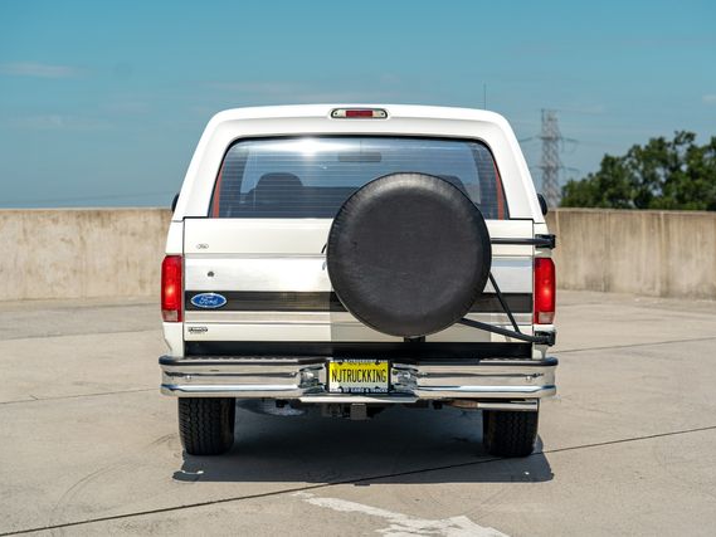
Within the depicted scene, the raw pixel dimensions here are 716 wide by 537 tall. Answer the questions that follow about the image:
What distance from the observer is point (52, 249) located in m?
17.5

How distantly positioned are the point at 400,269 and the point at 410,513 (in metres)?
1.17

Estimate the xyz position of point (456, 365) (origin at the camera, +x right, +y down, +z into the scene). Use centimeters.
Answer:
(49, 49, 617)

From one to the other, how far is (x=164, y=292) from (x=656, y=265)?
13232 millimetres

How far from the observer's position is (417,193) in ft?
19.0

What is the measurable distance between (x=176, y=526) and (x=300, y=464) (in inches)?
57.2

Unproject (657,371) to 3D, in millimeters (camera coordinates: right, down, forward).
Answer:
(2623, 904, 10785)

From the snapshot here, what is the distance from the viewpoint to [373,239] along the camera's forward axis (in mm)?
5812

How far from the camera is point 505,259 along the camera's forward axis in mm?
6190

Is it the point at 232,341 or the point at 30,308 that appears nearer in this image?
the point at 232,341

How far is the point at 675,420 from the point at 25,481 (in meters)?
4.37

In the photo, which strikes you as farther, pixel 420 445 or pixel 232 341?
pixel 420 445

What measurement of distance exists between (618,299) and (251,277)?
12.6 meters

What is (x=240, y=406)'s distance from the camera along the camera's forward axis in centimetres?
910

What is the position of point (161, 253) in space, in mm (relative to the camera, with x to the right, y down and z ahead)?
(-2884, -222, 18098)

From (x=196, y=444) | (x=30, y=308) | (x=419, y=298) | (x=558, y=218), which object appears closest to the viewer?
(x=419, y=298)

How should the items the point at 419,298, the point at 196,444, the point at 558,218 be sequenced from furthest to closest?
the point at 558,218 > the point at 196,444 > the point at 419,298

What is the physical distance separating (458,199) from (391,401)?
3.61 ft

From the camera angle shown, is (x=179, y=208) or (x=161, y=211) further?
(x=161, y=211)

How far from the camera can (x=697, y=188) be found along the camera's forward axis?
75156 millimetres

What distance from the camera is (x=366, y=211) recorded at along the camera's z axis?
5.81m

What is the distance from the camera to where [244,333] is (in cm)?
621

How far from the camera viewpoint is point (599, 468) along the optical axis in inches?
274
